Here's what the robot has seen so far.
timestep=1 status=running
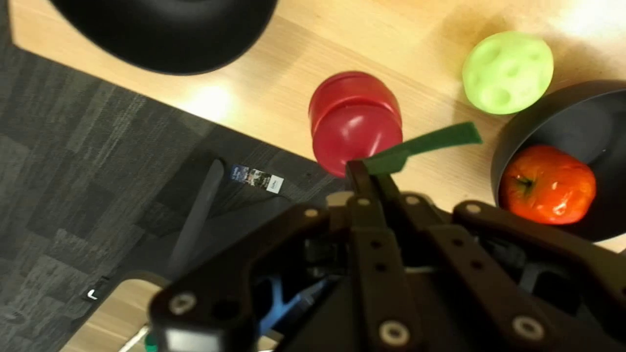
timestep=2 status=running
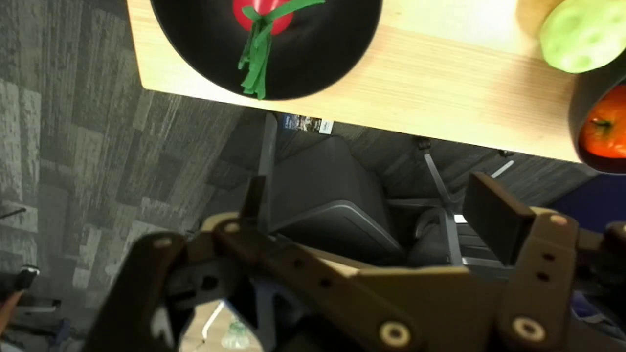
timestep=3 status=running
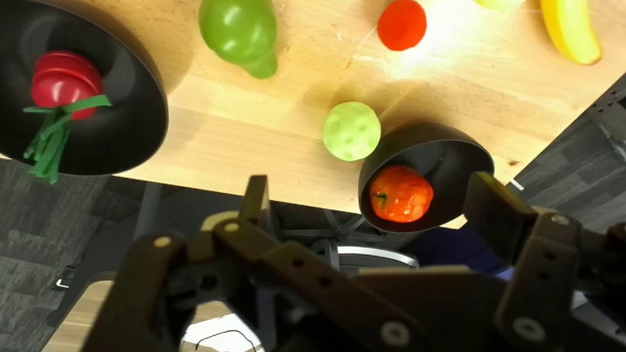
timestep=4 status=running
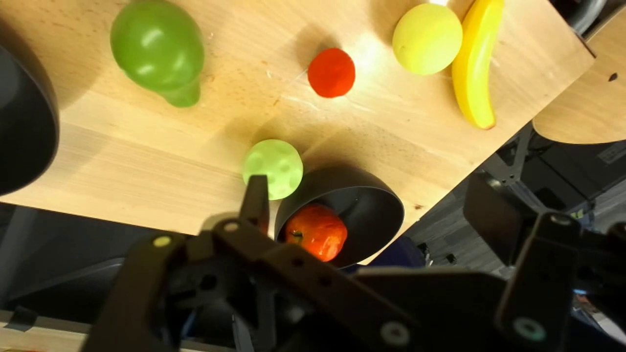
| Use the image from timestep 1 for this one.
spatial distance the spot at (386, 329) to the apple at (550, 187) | 32.4 cm |
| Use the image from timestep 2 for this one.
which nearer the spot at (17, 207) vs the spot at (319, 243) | the spot at (319, 243) |
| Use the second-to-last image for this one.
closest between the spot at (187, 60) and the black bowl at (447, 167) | the spot at (187, 60) |
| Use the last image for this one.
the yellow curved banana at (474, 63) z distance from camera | 35.9 cm |
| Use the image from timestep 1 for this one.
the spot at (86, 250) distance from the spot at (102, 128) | 78.2 cm |
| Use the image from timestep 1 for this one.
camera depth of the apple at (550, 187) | 32.3 cm |
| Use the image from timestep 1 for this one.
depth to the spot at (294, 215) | 11.7 cm |
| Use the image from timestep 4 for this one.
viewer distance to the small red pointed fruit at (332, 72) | 32.1 cm |
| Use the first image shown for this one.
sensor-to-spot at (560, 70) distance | 32.3 cm |
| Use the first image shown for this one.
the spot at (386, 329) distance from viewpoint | 6.8 cm |
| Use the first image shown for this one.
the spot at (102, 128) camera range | 139.7 cm |
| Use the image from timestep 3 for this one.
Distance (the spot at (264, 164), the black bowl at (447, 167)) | 25.3 cm |
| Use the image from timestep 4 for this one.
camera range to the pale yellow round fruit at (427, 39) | 31.2 cm |
